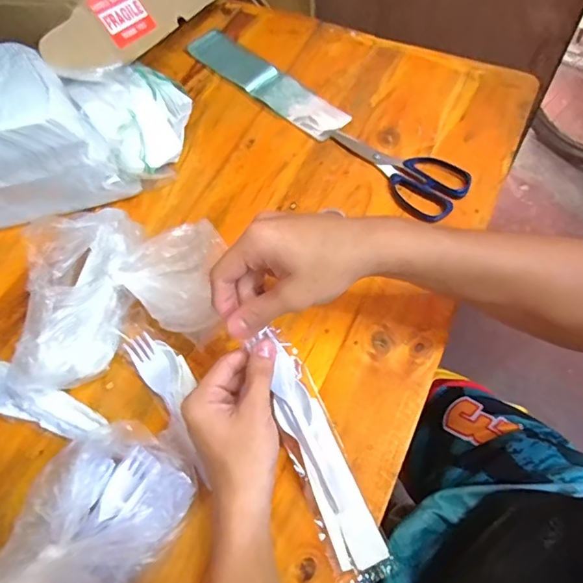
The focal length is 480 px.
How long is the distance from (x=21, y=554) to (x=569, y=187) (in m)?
1.52

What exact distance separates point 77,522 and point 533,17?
90.5 cm

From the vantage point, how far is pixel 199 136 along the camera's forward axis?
1.941ft

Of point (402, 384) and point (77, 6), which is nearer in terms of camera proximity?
point (402, 384)

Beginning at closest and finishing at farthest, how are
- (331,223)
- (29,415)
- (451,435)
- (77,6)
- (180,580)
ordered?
(331,223)
(180,580)
(29,415)
(77,6)
(451,435)

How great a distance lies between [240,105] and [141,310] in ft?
1.01

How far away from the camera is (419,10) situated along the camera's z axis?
85.2cm

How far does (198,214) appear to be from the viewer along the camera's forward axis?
53.1 cm

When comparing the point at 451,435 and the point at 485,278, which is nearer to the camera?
the point at 485,278

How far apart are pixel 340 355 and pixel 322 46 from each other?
1.389 ft

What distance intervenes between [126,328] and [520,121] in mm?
504

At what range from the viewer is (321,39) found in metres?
0.64

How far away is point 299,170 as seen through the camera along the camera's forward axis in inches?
21.77

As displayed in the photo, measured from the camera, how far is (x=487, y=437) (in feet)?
1.78

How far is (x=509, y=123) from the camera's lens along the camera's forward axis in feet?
1.89

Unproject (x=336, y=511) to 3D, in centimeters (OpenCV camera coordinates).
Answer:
(3.5, 17.2, 37.6)

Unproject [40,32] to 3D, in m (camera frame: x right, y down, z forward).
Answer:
(-0.260, -0.268, 0.498)

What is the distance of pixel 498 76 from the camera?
61.1cm

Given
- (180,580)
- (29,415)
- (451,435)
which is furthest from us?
(451,435)

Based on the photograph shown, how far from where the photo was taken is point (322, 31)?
0.65 metres

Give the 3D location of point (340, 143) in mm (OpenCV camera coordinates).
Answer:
(58, -174, 568)

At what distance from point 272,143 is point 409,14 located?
0.49m

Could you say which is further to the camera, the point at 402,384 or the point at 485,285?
the point at 402,384
